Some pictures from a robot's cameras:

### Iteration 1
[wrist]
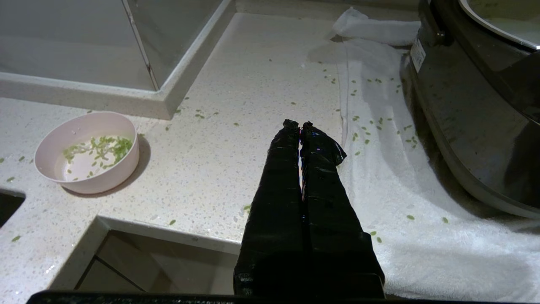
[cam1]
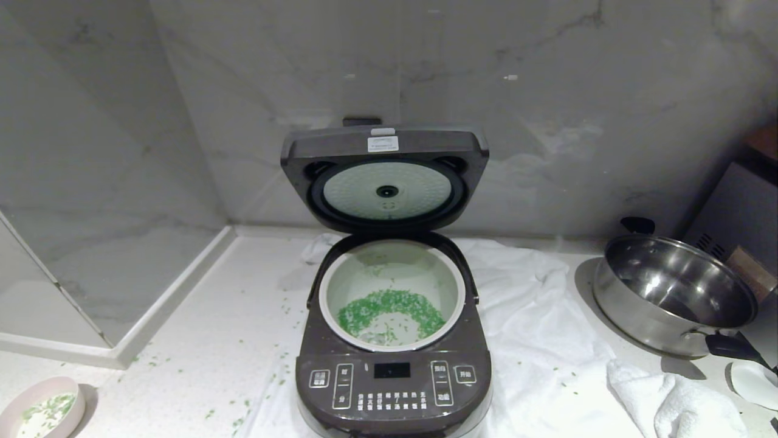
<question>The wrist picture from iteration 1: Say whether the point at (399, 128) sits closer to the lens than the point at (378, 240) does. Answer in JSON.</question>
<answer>{"answer": false}</answer>

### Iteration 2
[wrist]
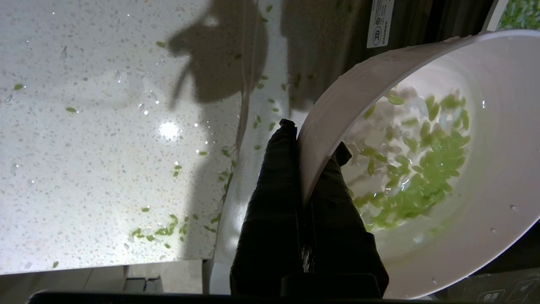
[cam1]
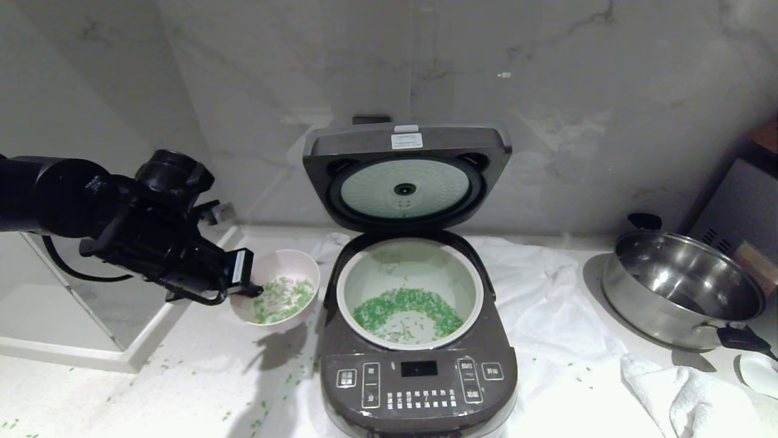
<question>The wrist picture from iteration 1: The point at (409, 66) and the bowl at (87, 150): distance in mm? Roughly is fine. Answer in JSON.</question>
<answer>{"answer_mm": 518}</answer>
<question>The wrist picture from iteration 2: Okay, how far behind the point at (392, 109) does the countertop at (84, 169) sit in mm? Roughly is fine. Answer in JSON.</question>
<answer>{"answer_mm": 145}</answer>
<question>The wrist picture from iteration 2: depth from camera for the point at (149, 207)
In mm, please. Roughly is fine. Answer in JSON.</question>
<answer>{"answer_mm": 327}</answer>
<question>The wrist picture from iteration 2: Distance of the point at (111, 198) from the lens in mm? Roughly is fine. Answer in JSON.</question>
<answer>{"answer_mm": 311}</answer>
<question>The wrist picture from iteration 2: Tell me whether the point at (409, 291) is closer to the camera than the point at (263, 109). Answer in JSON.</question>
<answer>{"answer": true}</answer>
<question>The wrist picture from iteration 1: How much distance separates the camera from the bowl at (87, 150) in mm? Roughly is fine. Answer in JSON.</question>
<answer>{"answer_mm": 397}</answer>
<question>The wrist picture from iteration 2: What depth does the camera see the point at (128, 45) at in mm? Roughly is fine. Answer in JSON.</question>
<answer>{"answer_mm": 276}</answer>
